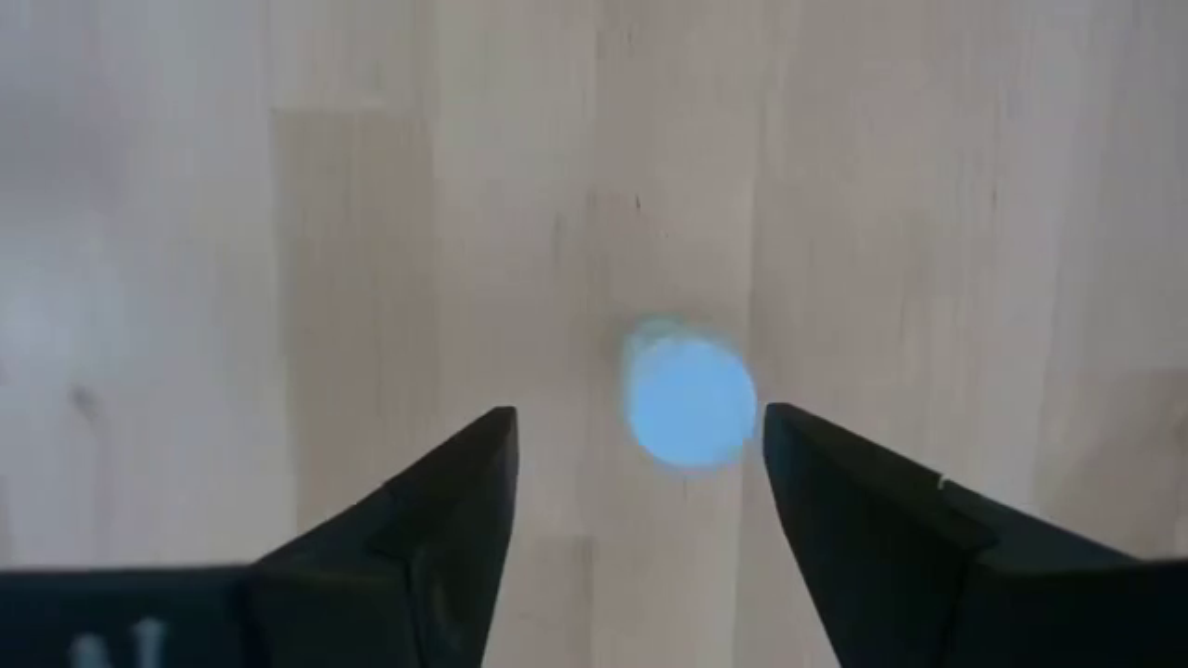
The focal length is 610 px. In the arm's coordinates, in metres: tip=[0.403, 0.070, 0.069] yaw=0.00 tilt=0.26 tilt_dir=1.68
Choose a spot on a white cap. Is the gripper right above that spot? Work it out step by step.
White cap: pixel (691, 401)
Where the gripper would land: (644, 412)
Gap right in the picture: about 0.010 m
Gap up in the picture: about 0.002 m
Picture right, in the arm's axes = (cos(yaw), sin(yaw)) = (cos(0.00), sin(0.00)) = (1.000, 0.000)
Picture up, in the arm's axes = (-sin(yaw), cos(yaw)) = (0.000, 1.000)
Move = gap right * picture right + gap up * picture up = 0.010 * (1.000, 0.000) + 0.002 * (0.000, 1.000) = (0.010, 0.002) m
New position = tip + move = (0.403, 0.070) + (0.010, 0.002) = (0.413, 0.072) m
Length of the move = sqrt(0.010^2 + 0.002^2) = 0.010 m
Lined up (within 0.02 m)? 0.010 < 0.02, so yes
